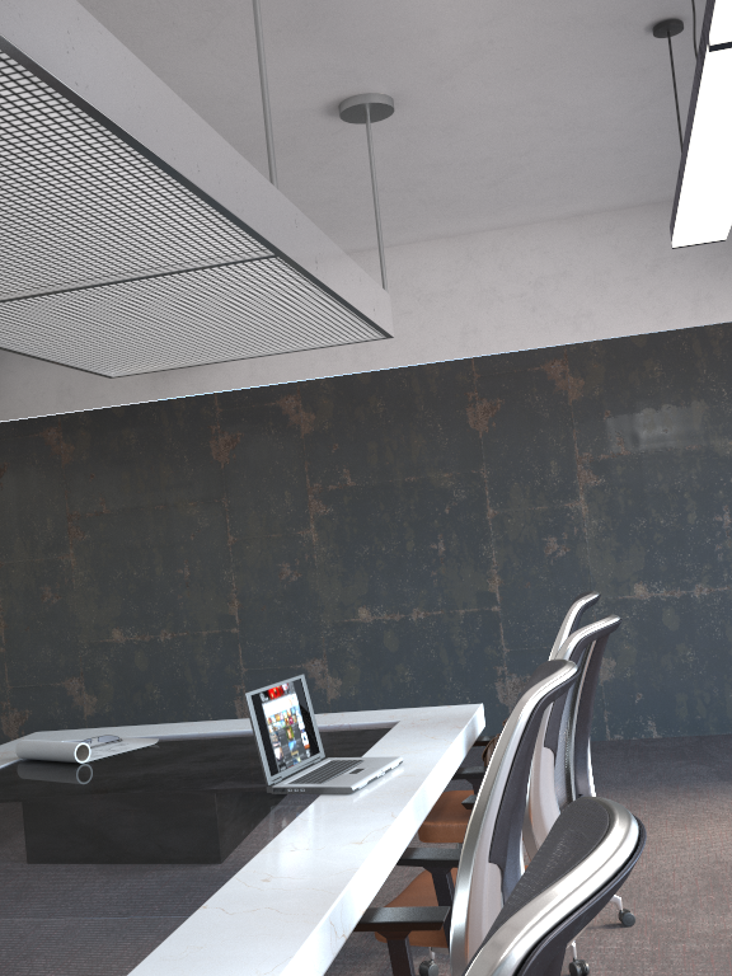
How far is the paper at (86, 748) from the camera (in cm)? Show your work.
Edges: (14, 741), (151, 745)
Physical span ≈ 50.3 cm
Apparent span = sqrt((151 - 14)^2 + (745 - 741)^2) = 137 px
Focal length ≈ 1130 px
Distance = focal length * physical span / apparent span = 1130 * 50.3 / 137 = 414.9 cm
